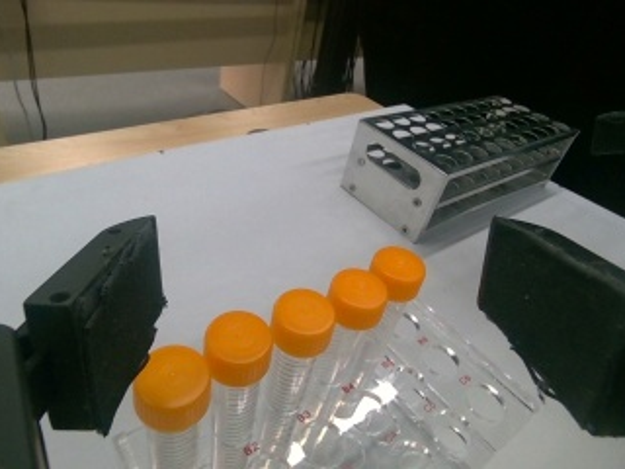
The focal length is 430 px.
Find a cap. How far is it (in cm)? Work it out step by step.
Pixel: (303, 323)
Edge pixels: (303, 290), (303, 356)
Size in the image = 356 − 290 = 66 px
True size ≈ 2.2 cm
Depth = focal length × true size ÷ size in the image = 430 × 2.2 ÷ 66 = 14.3 cm
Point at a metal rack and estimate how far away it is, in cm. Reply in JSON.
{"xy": [458, 159], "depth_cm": 35.5}
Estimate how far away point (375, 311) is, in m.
0.145
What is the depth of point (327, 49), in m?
1.508
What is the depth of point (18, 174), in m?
0.407
